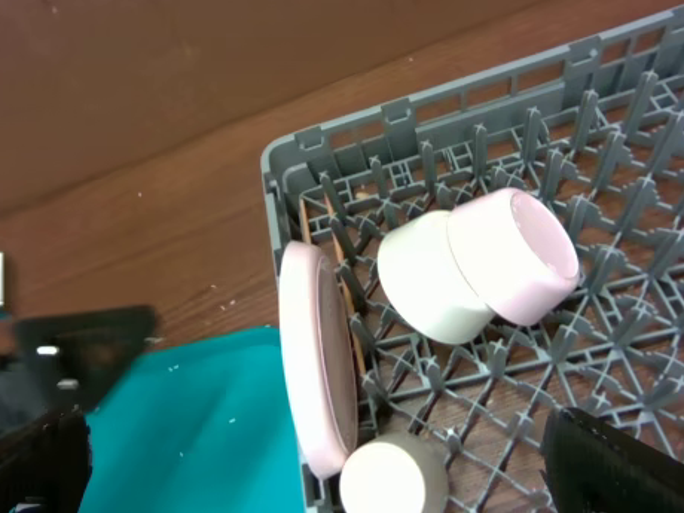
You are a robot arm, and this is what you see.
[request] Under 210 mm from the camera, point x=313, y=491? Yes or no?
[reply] No
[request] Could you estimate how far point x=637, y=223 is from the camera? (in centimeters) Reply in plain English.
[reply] Point x=637, y=223 is at a depth of 47.4 cm.
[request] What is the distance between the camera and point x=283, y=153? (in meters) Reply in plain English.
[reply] The distance from the camera to point x=283, y=153 is 0.520 m.
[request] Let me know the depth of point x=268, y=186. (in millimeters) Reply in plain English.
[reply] The range from the camera to point x=268, y=186 is 498 mm.
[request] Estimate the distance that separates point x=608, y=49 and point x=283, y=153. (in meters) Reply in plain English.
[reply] A string stretched from point x=608, y=49 to point x=283, y=153 would measure 0.345 m.
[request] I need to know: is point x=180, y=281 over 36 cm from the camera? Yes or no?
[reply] Yes
